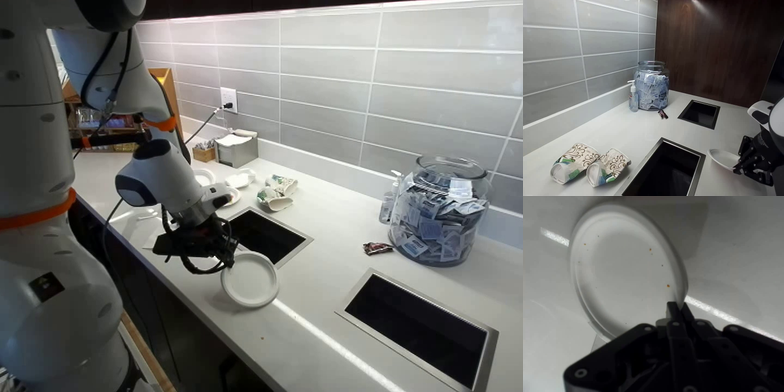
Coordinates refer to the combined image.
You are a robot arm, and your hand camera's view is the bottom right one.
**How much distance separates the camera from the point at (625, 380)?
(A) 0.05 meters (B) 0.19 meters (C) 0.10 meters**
(C)

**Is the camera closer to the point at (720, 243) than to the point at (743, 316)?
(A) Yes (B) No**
(A)

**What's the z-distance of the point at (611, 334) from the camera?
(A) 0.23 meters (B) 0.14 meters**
(A)

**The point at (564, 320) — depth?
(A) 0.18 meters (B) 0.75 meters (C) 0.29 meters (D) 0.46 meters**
(C)

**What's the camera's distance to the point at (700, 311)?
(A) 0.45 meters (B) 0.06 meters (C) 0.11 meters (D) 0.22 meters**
(D)

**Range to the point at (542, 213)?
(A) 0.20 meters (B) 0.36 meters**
(A)

